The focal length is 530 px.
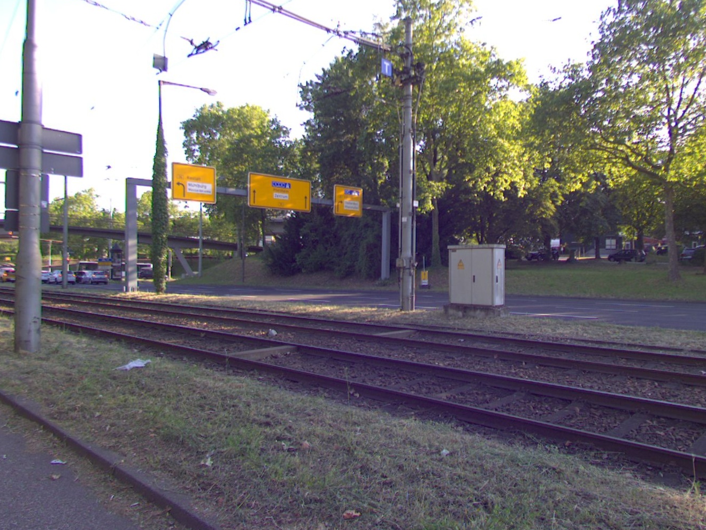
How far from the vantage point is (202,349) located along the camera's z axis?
33.4 ft

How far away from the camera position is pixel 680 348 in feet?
28.4

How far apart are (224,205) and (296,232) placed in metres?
18.8

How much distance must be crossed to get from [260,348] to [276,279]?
42225 mm

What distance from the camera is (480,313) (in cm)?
1272

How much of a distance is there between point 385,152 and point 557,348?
101 feet

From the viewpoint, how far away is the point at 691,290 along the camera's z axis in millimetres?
25225

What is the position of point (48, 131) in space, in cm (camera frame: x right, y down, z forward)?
(-496, -212, 917)

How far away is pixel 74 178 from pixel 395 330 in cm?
704

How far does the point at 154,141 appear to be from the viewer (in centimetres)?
2573

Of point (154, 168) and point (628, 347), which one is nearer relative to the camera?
point (628, 347)

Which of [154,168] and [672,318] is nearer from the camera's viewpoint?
[672,318]

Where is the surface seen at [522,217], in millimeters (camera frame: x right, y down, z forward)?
(13659, -3721, 41797)

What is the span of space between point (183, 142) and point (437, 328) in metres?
62.0

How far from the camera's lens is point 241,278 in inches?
2115

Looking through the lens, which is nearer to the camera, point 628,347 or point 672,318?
point 628,347

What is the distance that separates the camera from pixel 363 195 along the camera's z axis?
1790 inches

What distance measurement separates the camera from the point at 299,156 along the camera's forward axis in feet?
190

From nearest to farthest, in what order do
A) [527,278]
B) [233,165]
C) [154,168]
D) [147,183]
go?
[154,168] < [147,183] < [527,278] < [233,165]

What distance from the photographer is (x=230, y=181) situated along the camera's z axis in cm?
5284

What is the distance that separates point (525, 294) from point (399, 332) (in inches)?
791

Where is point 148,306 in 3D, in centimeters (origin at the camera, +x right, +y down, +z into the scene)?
(-812, 160, 2213)

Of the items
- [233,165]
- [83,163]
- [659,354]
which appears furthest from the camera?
[233,165]
